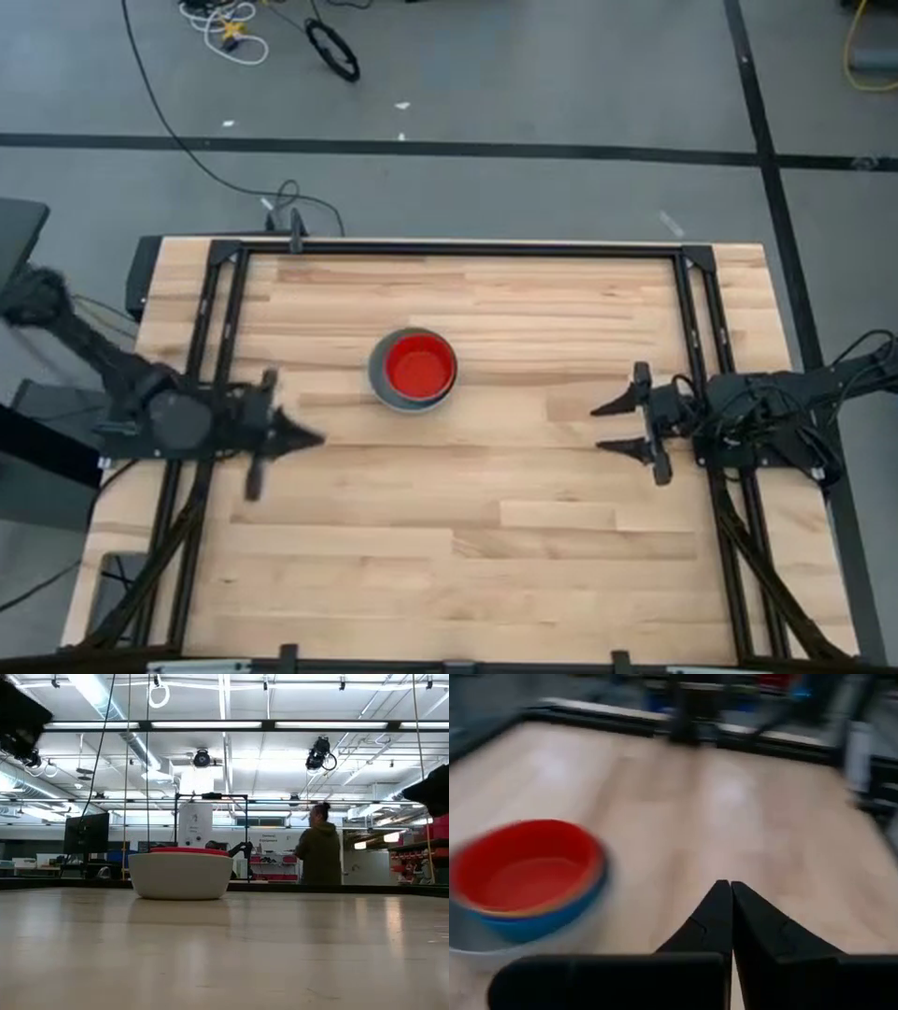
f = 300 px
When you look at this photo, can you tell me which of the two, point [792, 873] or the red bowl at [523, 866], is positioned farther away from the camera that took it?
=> Point [792, 873], by depth.
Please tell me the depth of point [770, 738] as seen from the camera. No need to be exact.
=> 735 mm.
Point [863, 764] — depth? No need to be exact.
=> Depth: 621 mm.
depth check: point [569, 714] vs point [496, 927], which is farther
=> Point [569, 714] is the more distant one.
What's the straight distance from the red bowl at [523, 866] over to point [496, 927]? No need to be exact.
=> I'd say 86 mm.
